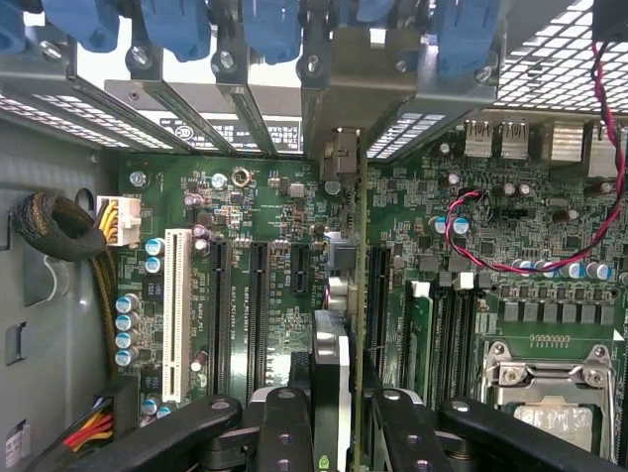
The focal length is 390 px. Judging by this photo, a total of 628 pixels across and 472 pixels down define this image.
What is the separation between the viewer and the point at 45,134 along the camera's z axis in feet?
0.500

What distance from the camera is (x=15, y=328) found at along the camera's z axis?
144 millimetres

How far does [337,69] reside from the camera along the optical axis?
92 millimetres

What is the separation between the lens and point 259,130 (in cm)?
14.6

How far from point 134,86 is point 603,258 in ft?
0.769

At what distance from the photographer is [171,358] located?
0.629 feet

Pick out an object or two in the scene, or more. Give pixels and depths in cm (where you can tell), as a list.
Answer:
- green motherboard [257, 198]: 20.3 cm
- gpu [360, 295]
- CPU socket [538, 395]: 20.3 cm

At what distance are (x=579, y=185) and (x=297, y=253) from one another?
0.504 ft

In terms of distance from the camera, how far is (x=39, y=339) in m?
0.156

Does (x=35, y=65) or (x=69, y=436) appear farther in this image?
(x=69, y=436)

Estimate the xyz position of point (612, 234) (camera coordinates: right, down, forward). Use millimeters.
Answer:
(160, -1, 207)

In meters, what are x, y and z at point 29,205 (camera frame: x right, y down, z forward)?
(-0.103, -0.011, 0.139)

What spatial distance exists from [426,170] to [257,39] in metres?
0.140

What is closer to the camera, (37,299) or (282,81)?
(282,81)

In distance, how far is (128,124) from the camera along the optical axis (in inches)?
5.54

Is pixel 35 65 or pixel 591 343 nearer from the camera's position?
pixel 35 65

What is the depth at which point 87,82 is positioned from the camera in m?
0.098

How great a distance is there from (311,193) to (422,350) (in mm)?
95
